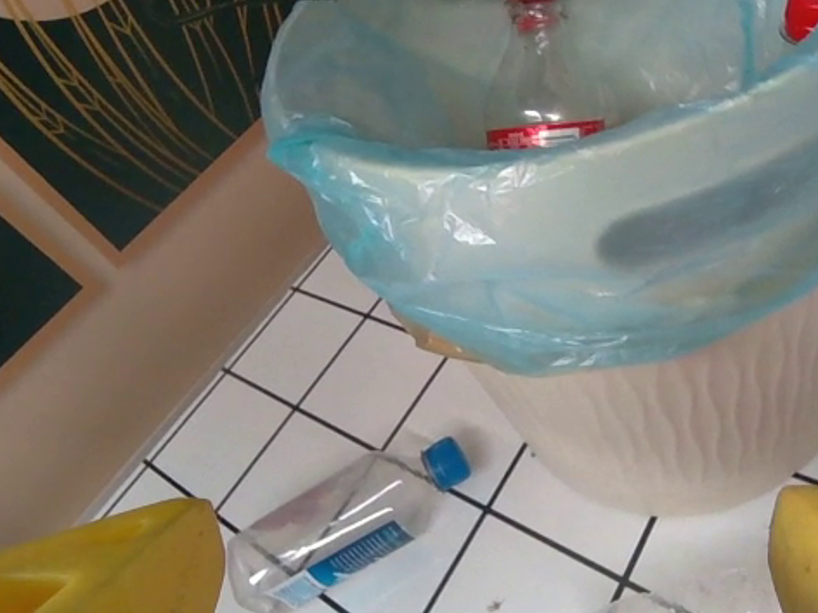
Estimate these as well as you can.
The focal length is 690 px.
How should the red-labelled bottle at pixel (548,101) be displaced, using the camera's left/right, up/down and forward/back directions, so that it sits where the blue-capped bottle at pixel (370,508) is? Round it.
left by 11 cm / down by 25 cm / forward by 5 cm

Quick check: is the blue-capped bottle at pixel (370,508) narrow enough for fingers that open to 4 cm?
no

